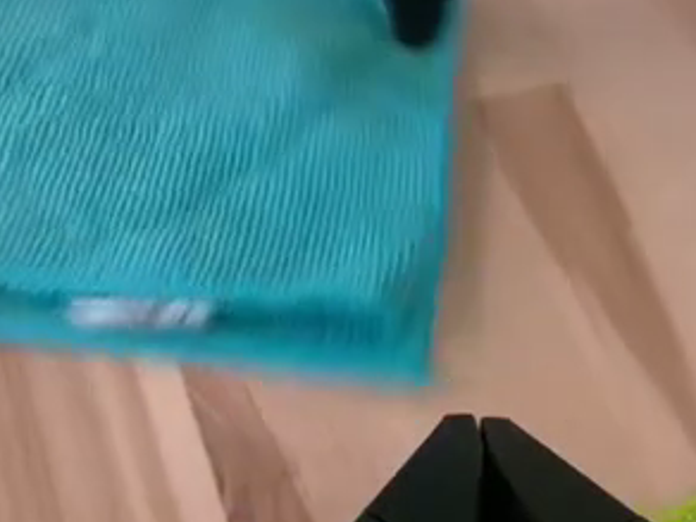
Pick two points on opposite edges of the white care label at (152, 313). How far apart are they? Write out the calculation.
True size ≈ 3.1 cm
Edge pixels: (67, 313), (213, 313)
Size in the image = 213 - 67 = 146 px
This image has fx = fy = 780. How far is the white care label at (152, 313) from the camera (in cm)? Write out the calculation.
Depth = focal length × true size / size in the image = 780 × 3.1 / 146 = 16.6 cm
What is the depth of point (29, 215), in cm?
17.8
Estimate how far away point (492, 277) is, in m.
0.191
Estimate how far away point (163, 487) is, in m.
0.157
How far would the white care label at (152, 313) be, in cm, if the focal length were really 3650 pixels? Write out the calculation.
Depth = focal length × true size / size in the image = 3650 × 3.1 / 146 = 77.5 cm
